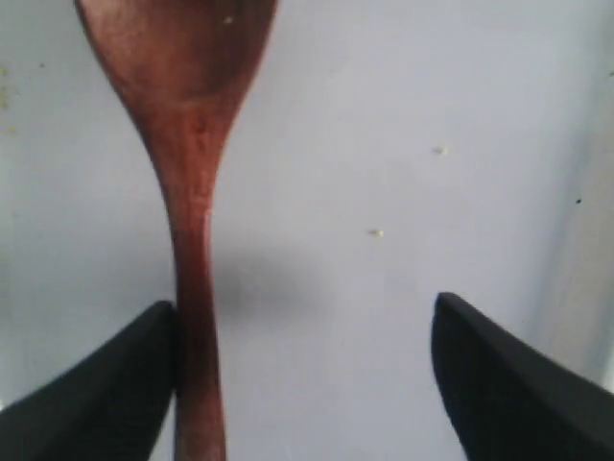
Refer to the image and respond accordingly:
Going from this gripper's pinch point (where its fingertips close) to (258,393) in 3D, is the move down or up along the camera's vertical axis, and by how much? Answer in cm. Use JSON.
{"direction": "down", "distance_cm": 2.7}

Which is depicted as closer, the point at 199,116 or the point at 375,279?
the point at 199,116

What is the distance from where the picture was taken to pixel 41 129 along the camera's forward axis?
0.419ft

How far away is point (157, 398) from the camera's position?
0.346 feet

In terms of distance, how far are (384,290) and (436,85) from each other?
61 millimetres

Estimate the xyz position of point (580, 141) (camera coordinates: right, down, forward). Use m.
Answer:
(0.078, -0.020, 0.135)

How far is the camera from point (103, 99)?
0.13 meters

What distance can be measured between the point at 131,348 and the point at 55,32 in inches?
3.26

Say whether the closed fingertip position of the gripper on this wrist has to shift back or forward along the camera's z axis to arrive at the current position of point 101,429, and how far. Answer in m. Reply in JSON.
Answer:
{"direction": "back", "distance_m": 0.042}

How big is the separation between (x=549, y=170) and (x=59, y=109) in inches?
5.37

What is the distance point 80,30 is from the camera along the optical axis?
4.76 inches

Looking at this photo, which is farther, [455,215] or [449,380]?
[455,215]

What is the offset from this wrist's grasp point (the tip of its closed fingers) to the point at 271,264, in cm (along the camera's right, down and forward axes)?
(-1.0, -1.6, 2.1)

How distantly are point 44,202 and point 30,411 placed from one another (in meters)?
0.08

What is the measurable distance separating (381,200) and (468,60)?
0.04 metres

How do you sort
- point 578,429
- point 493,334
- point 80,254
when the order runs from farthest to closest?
point 80,254 → point 493,334 → point 578,429

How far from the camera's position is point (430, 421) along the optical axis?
0.16m

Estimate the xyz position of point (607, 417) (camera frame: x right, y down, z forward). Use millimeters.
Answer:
(45, 31, 71)

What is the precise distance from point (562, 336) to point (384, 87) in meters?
0.10

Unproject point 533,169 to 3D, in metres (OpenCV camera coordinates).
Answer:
(0.065, -0.012, 0.137)

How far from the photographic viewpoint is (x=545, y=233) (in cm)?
14.2

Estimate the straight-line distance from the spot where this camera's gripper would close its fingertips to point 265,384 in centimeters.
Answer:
4.1

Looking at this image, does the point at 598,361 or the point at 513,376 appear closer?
the point at 513,376

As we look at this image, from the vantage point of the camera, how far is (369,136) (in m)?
0.13

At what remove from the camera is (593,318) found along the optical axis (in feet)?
0.49

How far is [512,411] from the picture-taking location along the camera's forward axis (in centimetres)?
7.8

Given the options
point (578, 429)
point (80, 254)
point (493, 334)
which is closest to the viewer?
point (578, 429)
